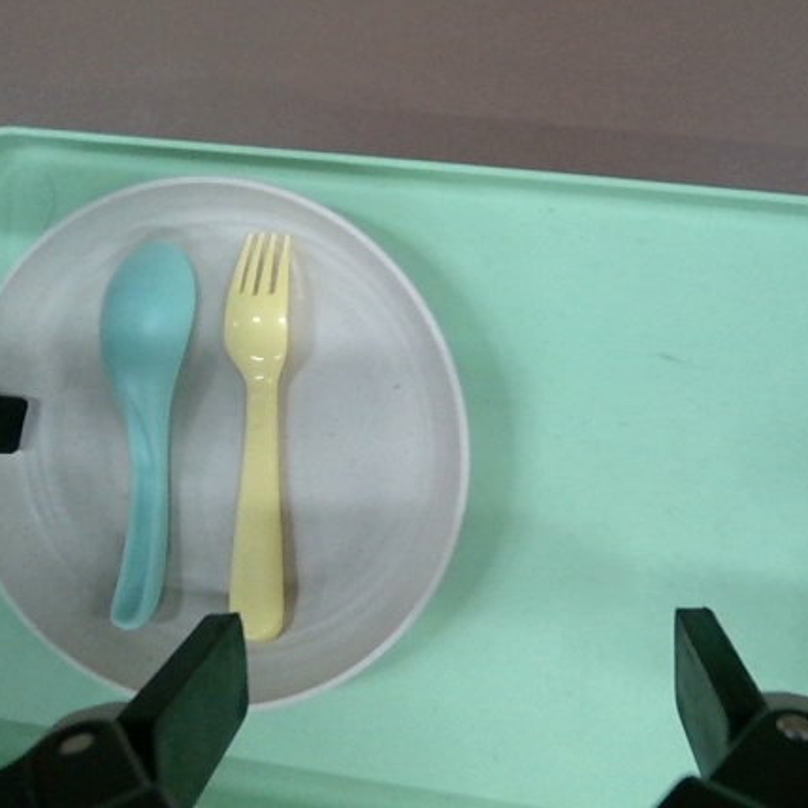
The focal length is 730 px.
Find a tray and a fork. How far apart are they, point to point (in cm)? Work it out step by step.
Tray: pixel (694, 452), depth: about 27.2 cm
Fork: pixel (260, 469), depth: about 28.0 cm
Difference in the image plane: about 16.5 cm
Depth difference = 28.0 - 27.2 = 0.8 cm
Total distance = sqrt(difference in the image plane^2 + depth difference^2) = sqrt(16.5^2 + 0.8^2) = 16.5 cm
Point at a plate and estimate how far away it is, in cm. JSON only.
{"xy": [385, 452], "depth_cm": 28.0}
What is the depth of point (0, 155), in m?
0.29
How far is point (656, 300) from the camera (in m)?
0.27
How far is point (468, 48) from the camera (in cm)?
27.4
